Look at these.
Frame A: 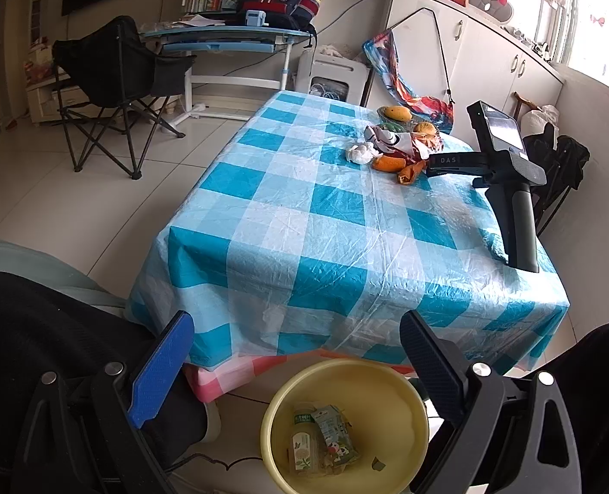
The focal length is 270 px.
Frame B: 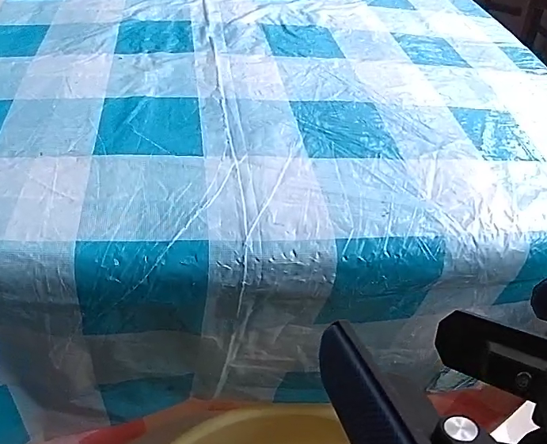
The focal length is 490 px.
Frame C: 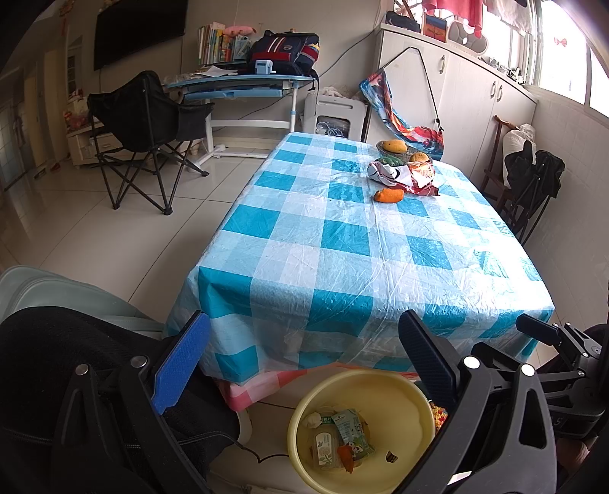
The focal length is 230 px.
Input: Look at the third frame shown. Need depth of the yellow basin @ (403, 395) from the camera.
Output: 29.9 cm
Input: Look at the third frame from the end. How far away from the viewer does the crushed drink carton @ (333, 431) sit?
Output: 38.9 cm
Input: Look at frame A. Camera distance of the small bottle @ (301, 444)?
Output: 37.4 cm
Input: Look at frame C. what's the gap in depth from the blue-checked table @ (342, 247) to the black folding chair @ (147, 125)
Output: 42.5 cm
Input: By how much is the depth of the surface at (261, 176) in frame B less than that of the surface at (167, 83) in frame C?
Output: 64.7 cm
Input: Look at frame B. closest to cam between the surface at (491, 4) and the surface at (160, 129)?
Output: the surface at (160, 129)
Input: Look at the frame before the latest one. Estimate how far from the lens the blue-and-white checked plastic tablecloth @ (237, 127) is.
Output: 25.5 cm
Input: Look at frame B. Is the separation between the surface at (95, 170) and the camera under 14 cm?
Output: no
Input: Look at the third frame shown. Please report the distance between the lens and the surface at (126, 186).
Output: 109.2 cm
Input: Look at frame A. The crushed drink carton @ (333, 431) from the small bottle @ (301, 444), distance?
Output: 6.1 cm
